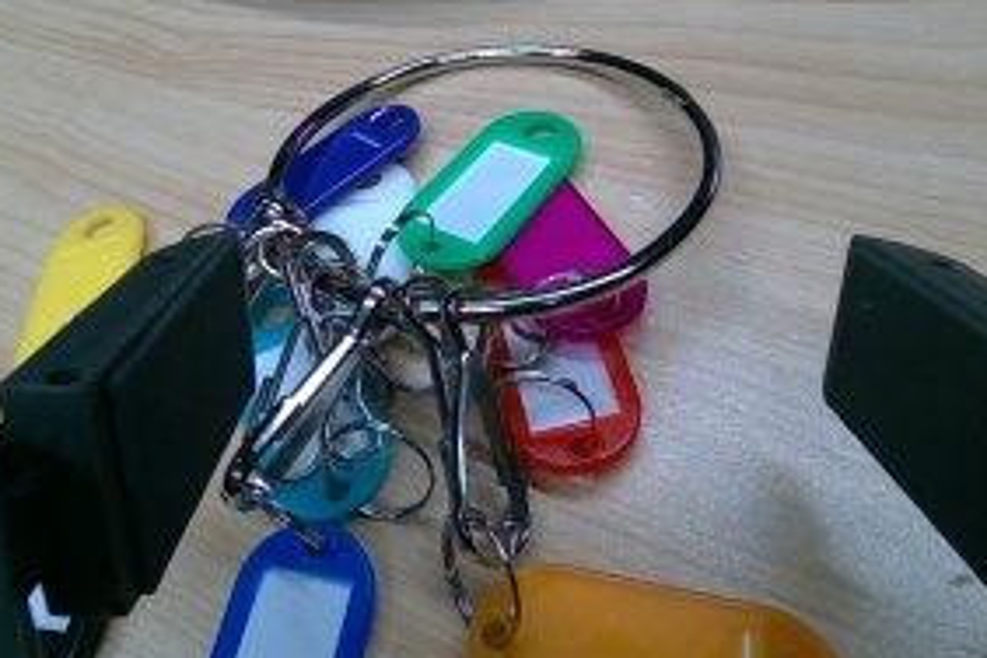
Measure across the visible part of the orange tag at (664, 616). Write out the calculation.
Physical span: about 4.1 cm
Edges: (477, 616), (789, 616)
Span in the image = 789 - 477 = 312 px
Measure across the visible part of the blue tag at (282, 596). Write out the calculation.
Physical span: about 2.1 cm
Edges: (232, 596), (372, 596)
Span in the image = 372 - 232 = 140 px
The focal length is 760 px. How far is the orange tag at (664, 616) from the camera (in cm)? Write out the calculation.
Depth = focal length * physical span / span in the image = 760 * 4.1 / 312 = 10.0 cm
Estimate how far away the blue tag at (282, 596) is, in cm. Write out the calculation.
Depth = focal length * physical span / span in the image = 760 * 2.1 / 140 = 11.4 cm
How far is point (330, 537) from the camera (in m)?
0.113
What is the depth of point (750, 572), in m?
0.106
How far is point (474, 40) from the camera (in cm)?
18.7
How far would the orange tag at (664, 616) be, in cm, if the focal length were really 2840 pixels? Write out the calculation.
Depth = focal length * physical span / span in the image = 2840 * 4.1 / 312 = 37.3 cm
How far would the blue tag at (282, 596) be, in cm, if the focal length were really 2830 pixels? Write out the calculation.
Depth = focal length * physical span / span in the image = 2830 * 2.1 / 140 = 42.5 cm
